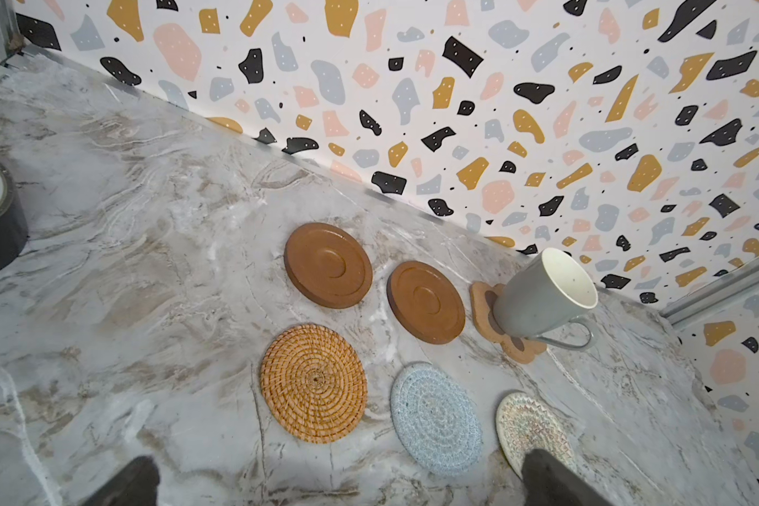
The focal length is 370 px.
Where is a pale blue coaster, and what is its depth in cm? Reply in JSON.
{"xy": [434, 415], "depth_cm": 38.4}
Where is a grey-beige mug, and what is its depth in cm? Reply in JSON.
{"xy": [548, 293], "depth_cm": 42.8}
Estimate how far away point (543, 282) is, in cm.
43.0
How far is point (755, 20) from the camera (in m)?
0.416
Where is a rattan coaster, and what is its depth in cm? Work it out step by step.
Position in the image: (313, 378)
Edges: (269, 406), (359, 361)
Apparent size = sqrt((359 - 269)^2 + (406 - 361)^2) = 101 px
Physical size ≈ 10.1 cm
Distance from the camera = focal length * physical size / apparent size = 370 * 10.1 / 101 = 37.0 cm
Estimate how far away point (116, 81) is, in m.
0.483
